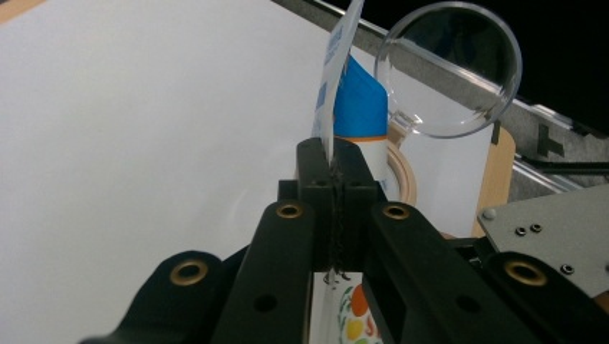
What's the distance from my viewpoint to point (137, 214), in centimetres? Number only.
24.8
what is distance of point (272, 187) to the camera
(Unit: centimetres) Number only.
28.5
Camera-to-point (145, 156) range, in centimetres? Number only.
27.2
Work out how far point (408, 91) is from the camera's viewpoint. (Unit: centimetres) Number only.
20.5
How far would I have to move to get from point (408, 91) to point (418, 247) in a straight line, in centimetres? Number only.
16.2
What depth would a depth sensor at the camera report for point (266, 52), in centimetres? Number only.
36.1
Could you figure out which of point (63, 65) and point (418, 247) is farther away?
point (63, 65)
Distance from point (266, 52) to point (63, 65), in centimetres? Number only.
20.1
